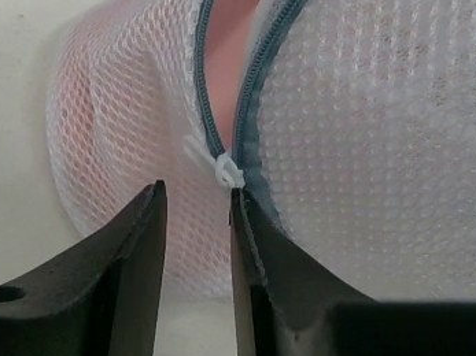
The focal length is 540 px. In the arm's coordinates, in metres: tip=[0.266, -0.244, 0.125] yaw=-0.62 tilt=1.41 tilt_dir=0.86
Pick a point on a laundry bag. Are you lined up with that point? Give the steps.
Laundry bag: at (420, 73)
Going straight down, the gripper lands at: (73, 282)
Offset right in the image ≈ 0.025 m
Offset up in the image ≈ 0.015 m
Image right, in the arm's axes = (cos(yaw), sin(yaw)) = (cos(-0.62), sin(-0.62)) = (0.814, -0.581)
Image up, in the arm's axes = (-sin(yaw), cos(yaw)) = (0.581, 0.814)
Move = offset right × image right + offset up × image up = 0.025 × (0.814, -0.581) + 0.015 × (0.581, 0.814) = (0.029, -0.002) m
New position = tip + move = (0.266, -0.244) + (0.029, -0.002) = (0.295, -0.246) m
Distance to move = √(0.029² + (-0.002)²) = 0.029 m
Lined up (within 0.02 m)? 0.029 ≥ 0.02, so no
